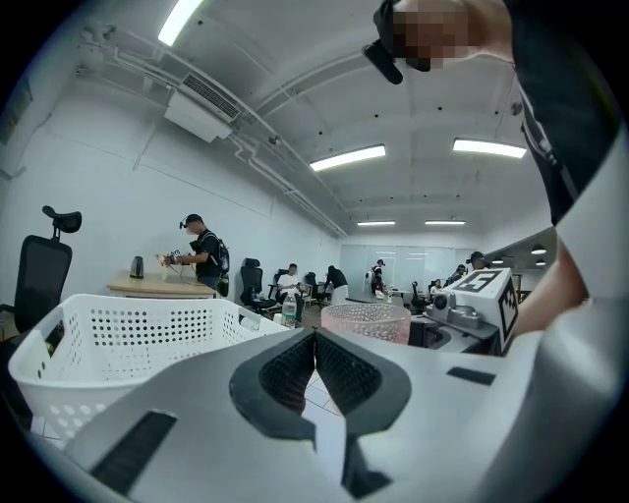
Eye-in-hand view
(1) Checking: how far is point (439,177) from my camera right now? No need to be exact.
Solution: 286 centimetres
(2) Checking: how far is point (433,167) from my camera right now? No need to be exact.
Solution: 262 centimetres
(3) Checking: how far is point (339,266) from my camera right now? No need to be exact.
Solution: 605 centimetres
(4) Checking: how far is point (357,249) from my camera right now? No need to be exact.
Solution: 584 centimetres
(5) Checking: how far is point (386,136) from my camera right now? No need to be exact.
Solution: 222 centimetres
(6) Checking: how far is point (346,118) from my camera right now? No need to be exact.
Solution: 202 centimetres
